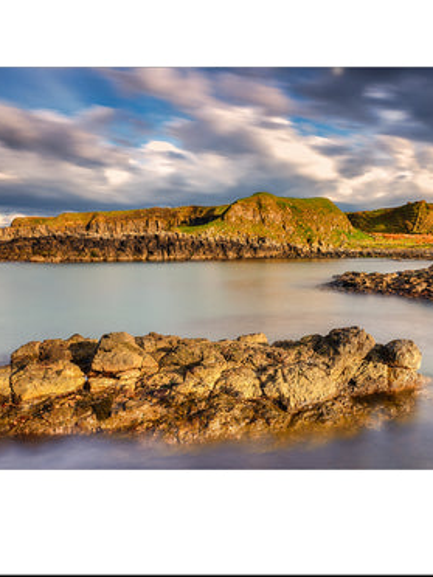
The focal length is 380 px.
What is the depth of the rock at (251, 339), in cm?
449.6
